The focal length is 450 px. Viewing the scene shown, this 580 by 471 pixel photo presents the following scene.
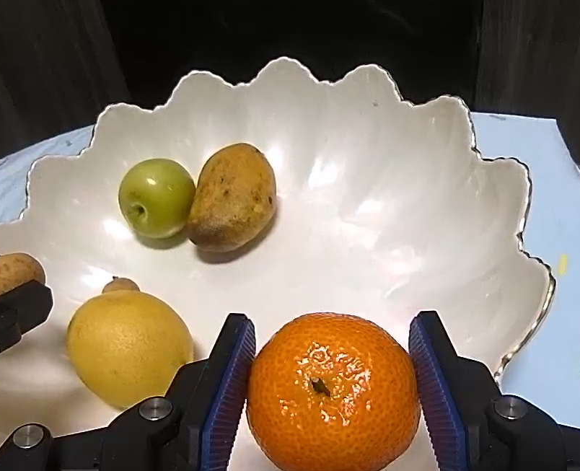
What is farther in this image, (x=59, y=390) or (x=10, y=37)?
(x=10, y=37)

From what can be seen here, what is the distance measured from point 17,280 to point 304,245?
0.525ft

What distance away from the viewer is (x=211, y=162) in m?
0.268

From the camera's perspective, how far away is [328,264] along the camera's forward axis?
0.249 meters

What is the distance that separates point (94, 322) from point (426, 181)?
0.612 feet

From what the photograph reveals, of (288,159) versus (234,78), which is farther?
(234,78)

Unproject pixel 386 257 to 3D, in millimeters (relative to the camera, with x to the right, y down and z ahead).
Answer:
(53, 12, 243)

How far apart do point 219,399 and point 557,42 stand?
0.693 metres

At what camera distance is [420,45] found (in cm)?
59.5

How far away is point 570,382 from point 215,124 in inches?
10.64

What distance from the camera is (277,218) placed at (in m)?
0.278

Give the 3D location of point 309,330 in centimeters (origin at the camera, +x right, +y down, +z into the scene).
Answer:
(0.5, 2.4, 10.9)

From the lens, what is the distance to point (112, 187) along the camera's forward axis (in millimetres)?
280

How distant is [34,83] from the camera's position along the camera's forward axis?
0.558 m

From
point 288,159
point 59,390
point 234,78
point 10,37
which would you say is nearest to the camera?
point 59,390

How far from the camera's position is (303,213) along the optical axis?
278 mm

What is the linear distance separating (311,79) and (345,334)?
0.218 m

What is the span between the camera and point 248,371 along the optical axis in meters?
0.108

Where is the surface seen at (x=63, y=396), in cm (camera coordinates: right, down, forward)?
(-11.5, 8.1, 19.2)

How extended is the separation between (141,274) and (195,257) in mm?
36

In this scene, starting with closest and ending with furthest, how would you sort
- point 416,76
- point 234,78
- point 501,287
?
point 501,287, point 416,76, point 234,78

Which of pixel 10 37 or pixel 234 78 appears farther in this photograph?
pixel 234 78

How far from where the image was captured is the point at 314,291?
238 mm
